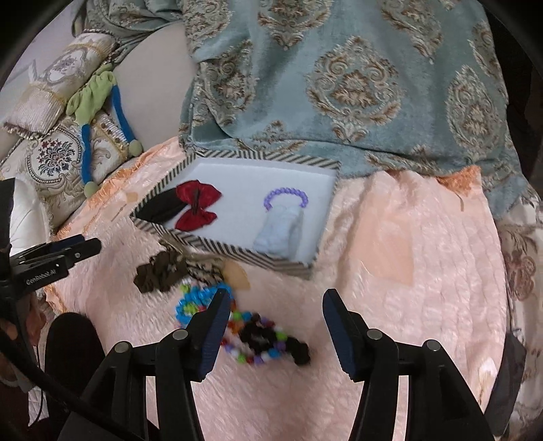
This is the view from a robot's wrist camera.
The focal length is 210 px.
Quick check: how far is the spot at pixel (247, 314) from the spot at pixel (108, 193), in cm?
56.7 centimetres.
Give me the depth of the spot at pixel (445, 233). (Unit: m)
0.252 metres.
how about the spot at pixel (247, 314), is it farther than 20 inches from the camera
No.
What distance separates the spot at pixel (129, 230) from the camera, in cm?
32.8 centimetres.
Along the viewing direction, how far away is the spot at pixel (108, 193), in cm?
45.9 centimetres.
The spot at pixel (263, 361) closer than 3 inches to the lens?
No.
